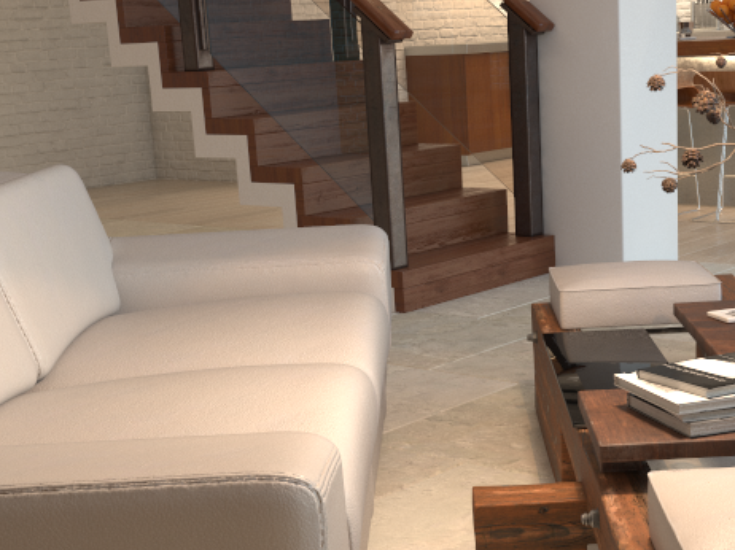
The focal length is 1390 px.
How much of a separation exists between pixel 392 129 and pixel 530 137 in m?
0.87

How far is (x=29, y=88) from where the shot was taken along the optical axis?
10487 mm

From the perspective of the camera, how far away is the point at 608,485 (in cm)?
222

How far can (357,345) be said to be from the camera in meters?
2.92

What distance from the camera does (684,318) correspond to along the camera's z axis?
3101 millimetres

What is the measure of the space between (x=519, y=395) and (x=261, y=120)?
216 centimetres

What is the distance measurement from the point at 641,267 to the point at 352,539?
1.67 m

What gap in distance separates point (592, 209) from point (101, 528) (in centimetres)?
439

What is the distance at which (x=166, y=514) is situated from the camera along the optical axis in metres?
1.69

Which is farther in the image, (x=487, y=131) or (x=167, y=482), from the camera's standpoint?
(x=487, y=131)

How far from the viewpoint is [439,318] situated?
517 centimetres

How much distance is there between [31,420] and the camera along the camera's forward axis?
2.44 metres

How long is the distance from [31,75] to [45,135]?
0.44m

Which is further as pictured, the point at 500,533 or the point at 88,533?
the point at 500,533

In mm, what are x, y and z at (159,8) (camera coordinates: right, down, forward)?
(-897, -1148, 6278)

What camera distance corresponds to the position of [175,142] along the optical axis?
36.5 feet

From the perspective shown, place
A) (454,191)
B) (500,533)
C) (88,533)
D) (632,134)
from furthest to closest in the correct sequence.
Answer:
(454,191)
(632,134)
(500,533)
(88,533)

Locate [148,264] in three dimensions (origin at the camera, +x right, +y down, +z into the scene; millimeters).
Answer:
(-563, -22, 3660)

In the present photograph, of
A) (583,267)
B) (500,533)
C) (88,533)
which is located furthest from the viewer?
(583,267)

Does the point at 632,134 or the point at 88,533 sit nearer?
the point at 88,533

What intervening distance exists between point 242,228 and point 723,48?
2.84 m

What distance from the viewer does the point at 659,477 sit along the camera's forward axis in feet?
6.34

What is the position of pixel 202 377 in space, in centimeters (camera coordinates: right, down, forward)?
(-31, 19, 261)
